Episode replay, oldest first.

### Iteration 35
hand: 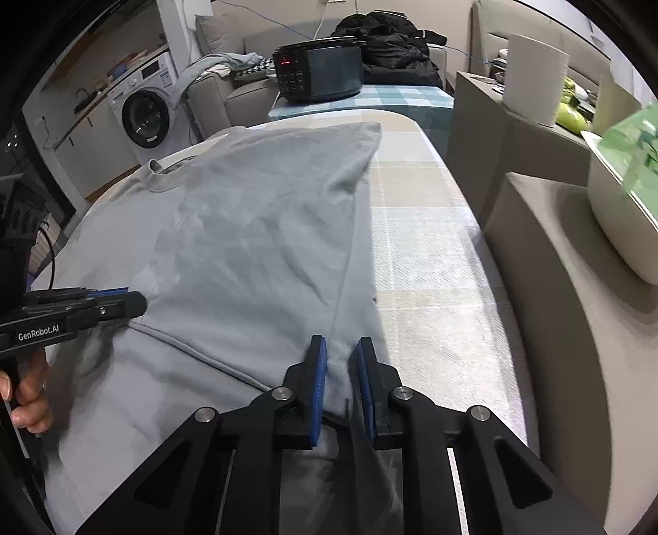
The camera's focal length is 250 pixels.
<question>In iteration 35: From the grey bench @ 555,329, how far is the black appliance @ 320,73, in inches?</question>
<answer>~32.1 in</answer>

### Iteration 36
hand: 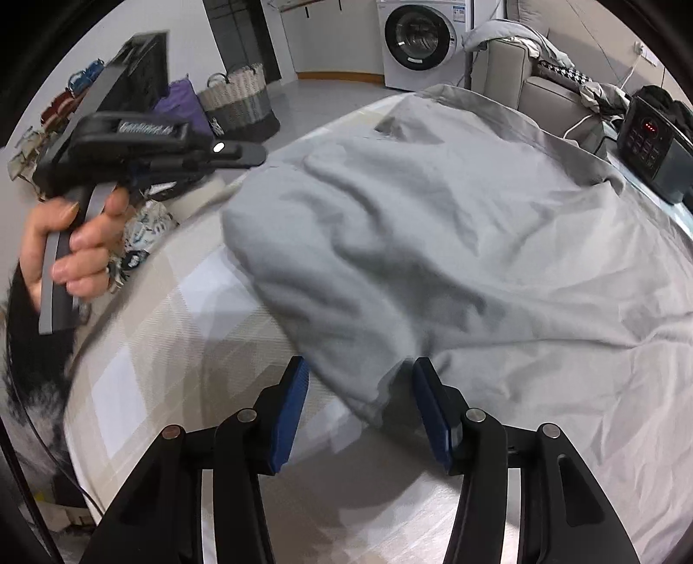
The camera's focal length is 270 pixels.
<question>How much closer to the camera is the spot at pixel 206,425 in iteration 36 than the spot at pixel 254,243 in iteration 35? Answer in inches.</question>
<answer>2.5 in</answer>
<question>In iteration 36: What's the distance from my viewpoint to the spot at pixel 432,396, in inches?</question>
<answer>~3.4 in</answer>
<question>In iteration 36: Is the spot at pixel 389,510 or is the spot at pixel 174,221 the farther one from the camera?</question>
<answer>the spot at pixel 174,221</answer>
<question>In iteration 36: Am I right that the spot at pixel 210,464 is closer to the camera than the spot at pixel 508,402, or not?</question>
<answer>yes</answer>
